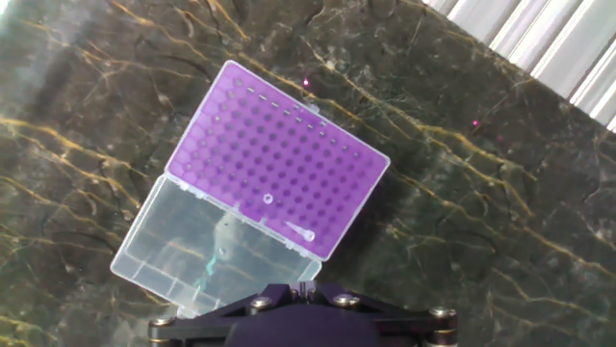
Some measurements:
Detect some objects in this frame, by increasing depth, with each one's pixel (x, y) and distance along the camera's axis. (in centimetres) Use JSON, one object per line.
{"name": "purple pipette tip box", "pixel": [260, 153], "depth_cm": 27.8}
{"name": "white corrugated panel", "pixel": [569, 46], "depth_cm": 32.6}

